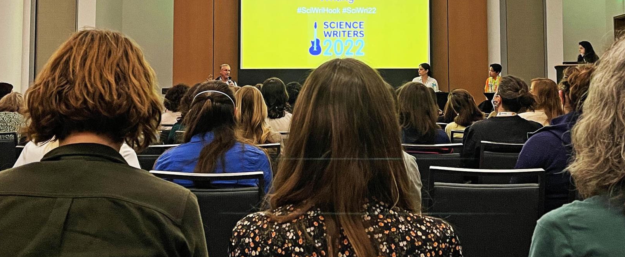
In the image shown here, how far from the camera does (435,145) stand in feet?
10.9

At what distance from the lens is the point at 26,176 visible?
1135mm

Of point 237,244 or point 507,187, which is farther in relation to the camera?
point 507,187

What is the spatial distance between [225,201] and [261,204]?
34 cm

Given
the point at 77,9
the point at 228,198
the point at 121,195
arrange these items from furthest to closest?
the point at 77,9, the point at 228,198, the point at 121,195

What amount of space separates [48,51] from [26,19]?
0.46 metres

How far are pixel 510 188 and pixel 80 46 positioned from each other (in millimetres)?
1389

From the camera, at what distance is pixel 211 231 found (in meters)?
2.09

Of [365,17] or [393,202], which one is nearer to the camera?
[393,202]

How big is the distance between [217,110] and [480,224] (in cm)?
103

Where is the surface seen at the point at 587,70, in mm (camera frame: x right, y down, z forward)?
(1025, -216, 2419)

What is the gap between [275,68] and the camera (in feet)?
31.4

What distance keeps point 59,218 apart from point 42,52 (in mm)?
7928

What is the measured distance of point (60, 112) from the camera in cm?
119

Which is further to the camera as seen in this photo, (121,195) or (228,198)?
(228,198)

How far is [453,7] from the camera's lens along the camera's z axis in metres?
9.80

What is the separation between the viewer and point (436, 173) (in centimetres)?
287

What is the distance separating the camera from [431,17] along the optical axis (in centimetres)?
961

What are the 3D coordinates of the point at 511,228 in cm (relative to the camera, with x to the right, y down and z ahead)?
(64, 33, 211)

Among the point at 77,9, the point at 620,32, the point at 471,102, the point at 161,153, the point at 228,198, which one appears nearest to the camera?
the point at 620,32

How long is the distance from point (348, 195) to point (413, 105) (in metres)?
2.55

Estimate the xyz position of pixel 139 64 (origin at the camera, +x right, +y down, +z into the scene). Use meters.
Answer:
(-0.33, -0.12, 1.27)

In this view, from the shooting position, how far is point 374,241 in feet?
3.71
